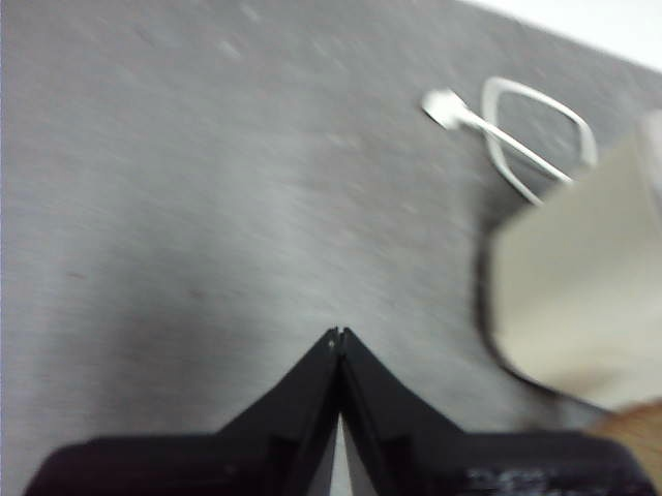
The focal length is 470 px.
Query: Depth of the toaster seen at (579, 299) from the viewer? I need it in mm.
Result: around 308 millimetres
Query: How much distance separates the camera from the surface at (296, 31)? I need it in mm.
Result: around 505 millimetres
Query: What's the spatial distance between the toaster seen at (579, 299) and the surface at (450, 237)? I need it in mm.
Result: around 145 millimetres
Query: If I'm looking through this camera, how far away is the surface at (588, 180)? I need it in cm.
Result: around 33.8 centimetres
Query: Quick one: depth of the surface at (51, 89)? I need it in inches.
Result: around 13.9 inches
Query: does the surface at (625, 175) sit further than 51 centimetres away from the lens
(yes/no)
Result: no
